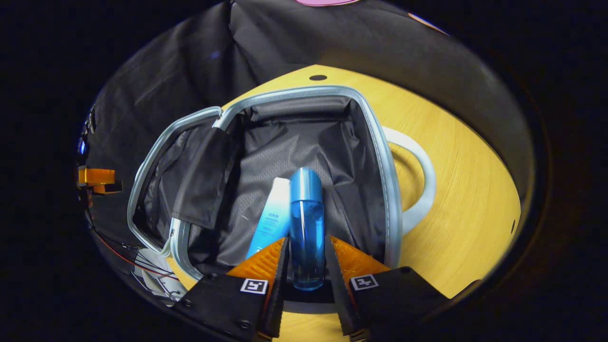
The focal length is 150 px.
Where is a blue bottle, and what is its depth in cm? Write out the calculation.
Pixel: (306, 223)
Edge pixels: (289, 229), (325, 229)
Size in the image = 325 − 289 = 36 px
Real size ≈ 3.2 cm
Depth = focal length × real size ÷ size in the image = 150 × 3.2 ÷ 36 = 13.3 cm
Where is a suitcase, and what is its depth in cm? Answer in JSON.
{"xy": [380, 157], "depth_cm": 13.6}
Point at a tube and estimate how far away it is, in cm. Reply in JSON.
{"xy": [270, 221], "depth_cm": 15.5}
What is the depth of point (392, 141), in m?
0.176
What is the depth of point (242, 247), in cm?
16.7
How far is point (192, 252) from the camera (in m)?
0.120
